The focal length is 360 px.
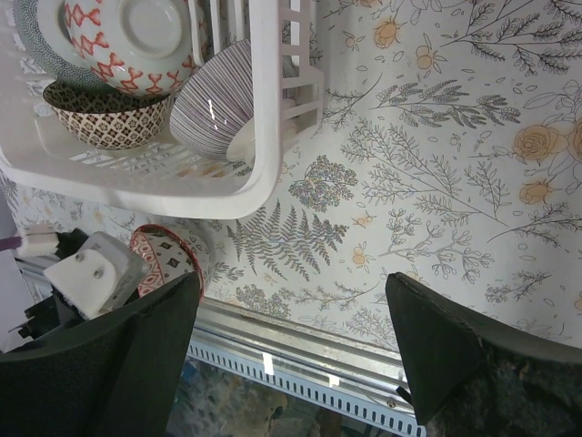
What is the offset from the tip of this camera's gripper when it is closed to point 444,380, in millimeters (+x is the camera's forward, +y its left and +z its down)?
(-57, -40, 22)

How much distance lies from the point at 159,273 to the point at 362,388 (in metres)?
0.284

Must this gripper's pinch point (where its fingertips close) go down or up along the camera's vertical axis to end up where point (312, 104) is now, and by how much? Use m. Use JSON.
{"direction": "up", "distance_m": 0.115}

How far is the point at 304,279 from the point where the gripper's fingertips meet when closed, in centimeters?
27.7

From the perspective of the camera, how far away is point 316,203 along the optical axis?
375 millimetres

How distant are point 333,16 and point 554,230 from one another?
0.837 ft

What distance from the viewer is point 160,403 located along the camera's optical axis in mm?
105

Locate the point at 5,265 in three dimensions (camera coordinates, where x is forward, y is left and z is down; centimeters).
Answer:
(74.3, 60.9, 8.9)

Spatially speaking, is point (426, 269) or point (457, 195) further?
point (426, 269)

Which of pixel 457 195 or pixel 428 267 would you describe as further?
pixel 428 267

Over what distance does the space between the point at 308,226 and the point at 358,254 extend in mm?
62

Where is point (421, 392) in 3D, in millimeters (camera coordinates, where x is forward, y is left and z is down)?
(108, -39, 52)

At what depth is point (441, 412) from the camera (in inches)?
3.68

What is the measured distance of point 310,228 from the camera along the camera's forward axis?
39.1cm

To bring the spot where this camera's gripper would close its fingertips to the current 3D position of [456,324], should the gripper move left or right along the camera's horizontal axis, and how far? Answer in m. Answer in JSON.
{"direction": "right", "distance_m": 0.041}

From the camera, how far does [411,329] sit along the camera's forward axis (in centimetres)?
11.8

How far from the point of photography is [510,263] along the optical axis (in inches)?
12.27

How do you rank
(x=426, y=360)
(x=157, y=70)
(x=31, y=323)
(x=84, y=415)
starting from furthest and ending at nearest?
(x=31, y=323)
(x=157, y=70)
(x=426, y=360)
(x=84, y=415)

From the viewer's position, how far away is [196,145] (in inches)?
10.63

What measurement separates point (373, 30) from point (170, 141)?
0.772 feet

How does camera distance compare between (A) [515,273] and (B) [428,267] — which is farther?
(B) [428,267]

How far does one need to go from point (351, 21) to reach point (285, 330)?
1.173 feet

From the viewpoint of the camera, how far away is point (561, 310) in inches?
12.11

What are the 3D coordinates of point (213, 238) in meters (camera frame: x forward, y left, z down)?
(0.462, 0.105, 0.020)

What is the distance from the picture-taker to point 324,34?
1.012 ft

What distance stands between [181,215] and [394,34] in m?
0.220

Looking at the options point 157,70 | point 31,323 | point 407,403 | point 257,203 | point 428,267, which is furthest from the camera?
point 31,323
